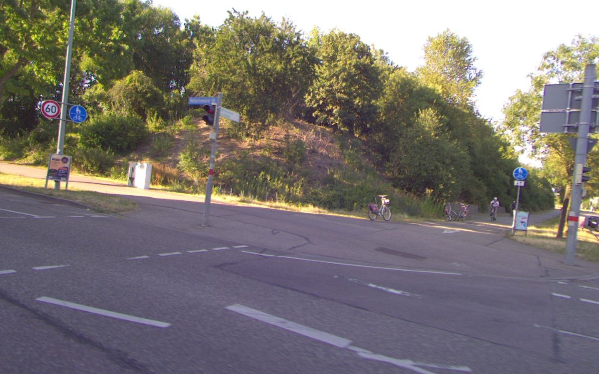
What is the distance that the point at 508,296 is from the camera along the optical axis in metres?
7.73

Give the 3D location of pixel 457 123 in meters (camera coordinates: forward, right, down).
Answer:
(38.05, 14.47, -5.64)

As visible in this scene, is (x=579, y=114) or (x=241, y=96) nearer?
(x=579, y=114)

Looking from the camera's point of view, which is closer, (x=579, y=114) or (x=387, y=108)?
(x=579, y=114)

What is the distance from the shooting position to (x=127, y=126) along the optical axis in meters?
25.7

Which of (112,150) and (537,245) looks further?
(112,150)

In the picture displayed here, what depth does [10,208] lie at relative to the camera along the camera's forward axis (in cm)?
964

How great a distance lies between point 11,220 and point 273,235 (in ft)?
19.6

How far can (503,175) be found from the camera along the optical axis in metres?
72.0

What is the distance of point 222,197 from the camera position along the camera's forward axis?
18.7 metres

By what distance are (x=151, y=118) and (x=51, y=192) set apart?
1616 centimetres

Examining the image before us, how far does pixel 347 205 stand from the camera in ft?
69.8

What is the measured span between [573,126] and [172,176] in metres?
17.4

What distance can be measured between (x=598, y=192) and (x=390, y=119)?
35351 mm

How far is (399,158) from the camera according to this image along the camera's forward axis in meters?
31.2

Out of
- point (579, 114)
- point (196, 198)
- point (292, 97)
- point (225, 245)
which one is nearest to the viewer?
point (225, 245)

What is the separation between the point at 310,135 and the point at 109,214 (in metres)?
21.7

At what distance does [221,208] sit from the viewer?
14920 mm

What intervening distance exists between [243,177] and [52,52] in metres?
9.84

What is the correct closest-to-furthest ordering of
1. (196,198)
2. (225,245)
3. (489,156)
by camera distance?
1. (225,245)
2. (196,198)
3. (489,156)

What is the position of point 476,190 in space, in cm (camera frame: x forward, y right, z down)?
(4912, 2081, 44)

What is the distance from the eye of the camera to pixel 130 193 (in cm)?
1654

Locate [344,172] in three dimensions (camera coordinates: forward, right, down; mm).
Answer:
(26886, 2915, -923)
